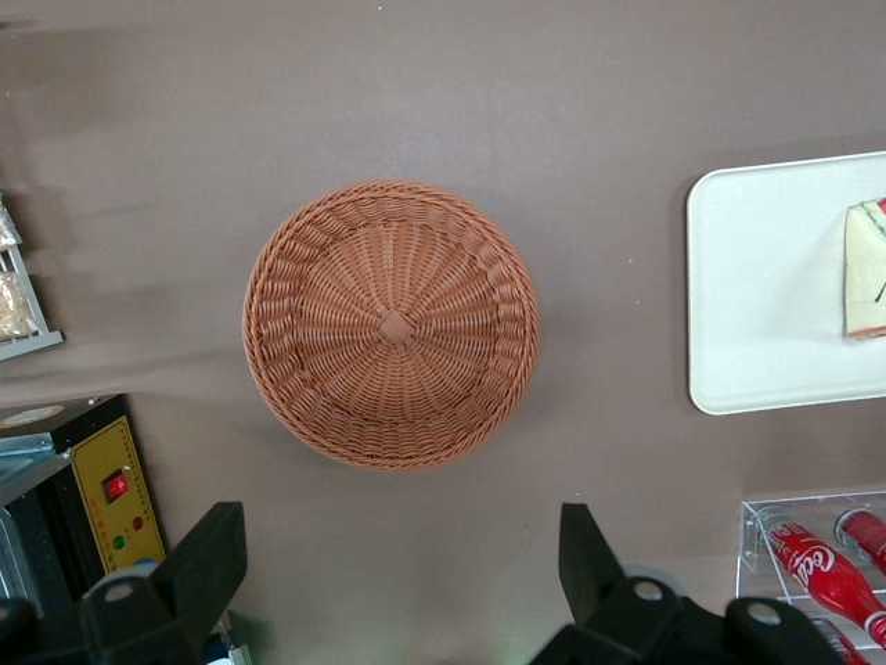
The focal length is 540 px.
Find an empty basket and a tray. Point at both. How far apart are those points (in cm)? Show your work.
Empty basket: at (262, 319), depth ≈ 53.8 cm
Tray: at (762, 276), depth ≈ 57.3 cm
Offset across the image ≈ 52.6 cm
Depth offset = 57.3 - 53.8 = 3.5 cm
Distance = √(offset across the image² + depth offset²) = √(52.6² + 3.5²) = 52.7 cm
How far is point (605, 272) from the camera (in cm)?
57.4
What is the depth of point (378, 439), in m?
0.577
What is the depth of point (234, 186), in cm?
55.3
